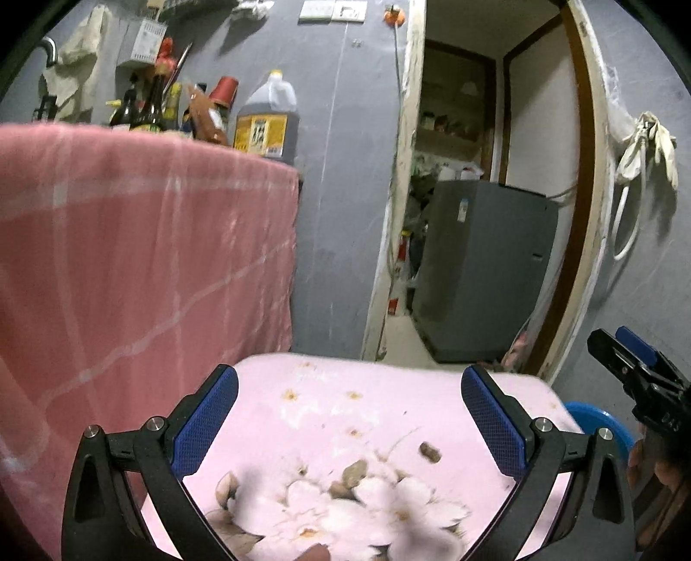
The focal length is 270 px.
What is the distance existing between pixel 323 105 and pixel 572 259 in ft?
3.079

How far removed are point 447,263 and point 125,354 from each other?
1.206m

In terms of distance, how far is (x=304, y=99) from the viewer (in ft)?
1.652

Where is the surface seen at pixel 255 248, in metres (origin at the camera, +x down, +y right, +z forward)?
(-0.058, -0.125, 0.346)

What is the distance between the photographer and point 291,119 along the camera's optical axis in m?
0.473

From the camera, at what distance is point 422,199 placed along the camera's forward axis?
1.475 m

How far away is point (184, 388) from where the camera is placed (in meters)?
0.215

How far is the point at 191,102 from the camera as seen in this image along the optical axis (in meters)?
0.352

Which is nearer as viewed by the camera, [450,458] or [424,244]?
[450,458]

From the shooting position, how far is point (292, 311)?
0.696 meters

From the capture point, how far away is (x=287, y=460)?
18.1cm

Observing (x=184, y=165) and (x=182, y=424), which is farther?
(x=184, y=165)

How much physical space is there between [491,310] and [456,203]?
0.505m

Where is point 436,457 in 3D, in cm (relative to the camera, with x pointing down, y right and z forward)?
(15.6, 8.4, 20.2)

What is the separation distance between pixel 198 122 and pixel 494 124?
6.372 ft

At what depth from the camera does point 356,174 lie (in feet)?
1.876

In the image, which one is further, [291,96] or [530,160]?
[530,160]

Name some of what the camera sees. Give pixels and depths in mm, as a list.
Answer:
- grey appliance (484, 276): 1011 mm
- pink floral cloth (328, 414): 238 mm
